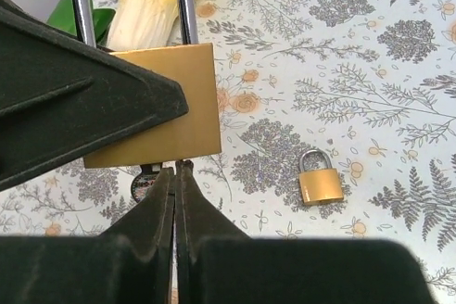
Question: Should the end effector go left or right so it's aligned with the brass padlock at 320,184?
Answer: right

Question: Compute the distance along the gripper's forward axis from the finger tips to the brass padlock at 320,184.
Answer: 4.0 inches

